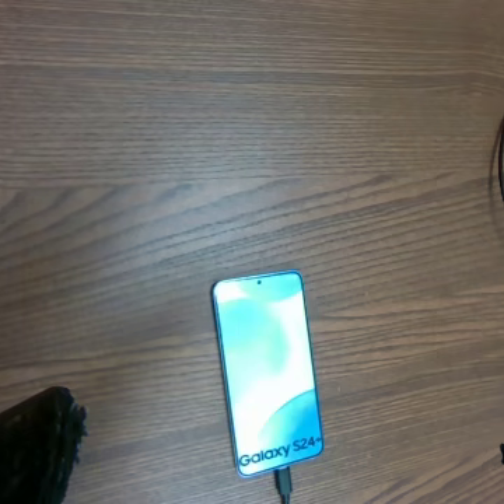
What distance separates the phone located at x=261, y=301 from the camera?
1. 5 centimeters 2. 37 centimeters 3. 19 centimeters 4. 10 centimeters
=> 2
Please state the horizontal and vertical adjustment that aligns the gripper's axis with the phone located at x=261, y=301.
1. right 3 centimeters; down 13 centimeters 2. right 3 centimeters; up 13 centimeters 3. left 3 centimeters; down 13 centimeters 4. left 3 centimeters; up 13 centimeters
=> 3
